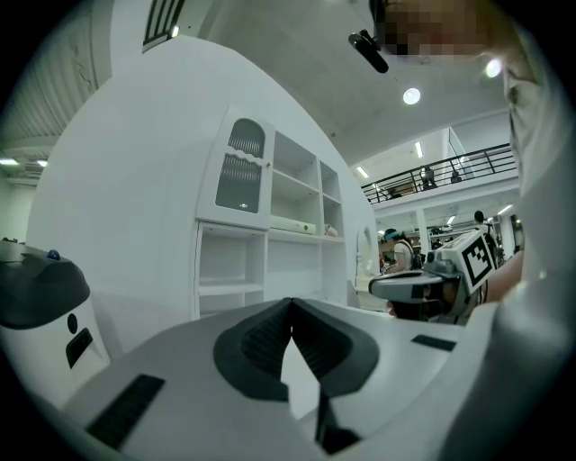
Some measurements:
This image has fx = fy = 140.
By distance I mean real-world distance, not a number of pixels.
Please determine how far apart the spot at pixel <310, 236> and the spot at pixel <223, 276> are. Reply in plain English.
The distance separating the spot at pixel <310, 236> and the spot at pixel <223, 276> is roughly 51.5 cm.

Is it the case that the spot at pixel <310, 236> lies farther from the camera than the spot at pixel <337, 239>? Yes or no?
no

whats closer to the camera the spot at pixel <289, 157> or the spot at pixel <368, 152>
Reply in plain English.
Comparing the spot at pixel <289, 157> and the spot at pixel <368, 152>, the smaller distance from the camera belongs to the spot at pixel <289, 157>.

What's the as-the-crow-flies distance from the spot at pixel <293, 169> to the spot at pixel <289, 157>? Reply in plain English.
The spot at pixel <293, 169> and the spot at pixel <289, 157> sit about 13.5 cm from each other.

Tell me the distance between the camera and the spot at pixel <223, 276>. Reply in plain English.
In camera coordinates, the spot at pixel <223, 276> has a depth of 64.3 cm.

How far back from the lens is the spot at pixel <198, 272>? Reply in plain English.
The camera's distance to the spot at pixel <198, 272> comes out to 39.7 cm.

